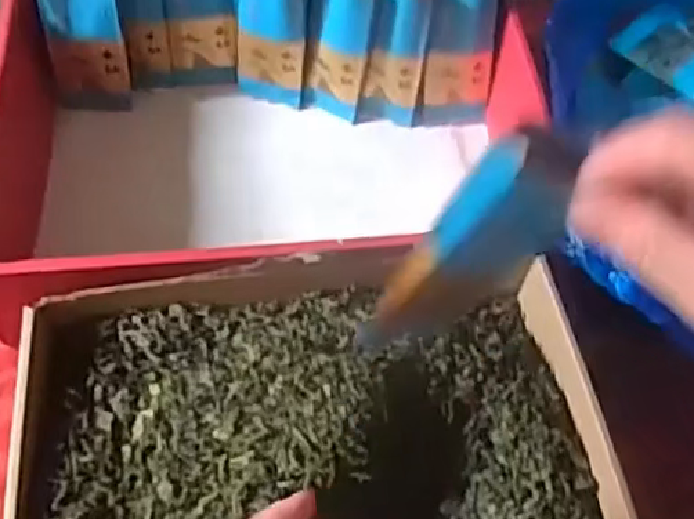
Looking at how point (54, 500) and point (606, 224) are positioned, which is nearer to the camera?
point (606, 224)

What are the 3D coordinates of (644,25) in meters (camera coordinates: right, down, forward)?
(0.263, -0.207, 0.707)

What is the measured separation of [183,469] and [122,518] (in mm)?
39

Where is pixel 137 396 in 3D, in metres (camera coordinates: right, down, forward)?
(-0.123, 0.081, 0.513)

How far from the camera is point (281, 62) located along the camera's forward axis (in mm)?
682

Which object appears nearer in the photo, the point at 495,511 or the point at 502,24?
the point at 495,511

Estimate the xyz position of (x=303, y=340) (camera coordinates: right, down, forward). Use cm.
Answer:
(-2.5, 4.8, 51.5)

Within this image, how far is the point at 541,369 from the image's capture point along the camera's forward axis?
1.765 feet

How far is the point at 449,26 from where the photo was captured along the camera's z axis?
65.8 cm

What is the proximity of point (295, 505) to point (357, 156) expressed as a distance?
385mm

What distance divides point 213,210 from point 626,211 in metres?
0.439

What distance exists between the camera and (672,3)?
717 mm

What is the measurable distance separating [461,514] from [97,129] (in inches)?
16.67

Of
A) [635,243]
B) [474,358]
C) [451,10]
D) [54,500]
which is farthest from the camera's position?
[451,10]

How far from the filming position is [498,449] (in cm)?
50.4

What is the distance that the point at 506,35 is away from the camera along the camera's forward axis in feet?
2.165

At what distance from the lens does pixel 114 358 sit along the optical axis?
52.8cm

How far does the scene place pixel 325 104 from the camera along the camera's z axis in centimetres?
70.9

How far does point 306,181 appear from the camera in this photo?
2.241 ft

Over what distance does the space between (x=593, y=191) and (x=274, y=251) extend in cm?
29.5

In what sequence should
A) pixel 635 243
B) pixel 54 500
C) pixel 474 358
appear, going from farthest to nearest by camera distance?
pixel 474 358 > pixel 54 500 > pixel 635 243

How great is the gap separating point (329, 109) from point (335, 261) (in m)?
0.234
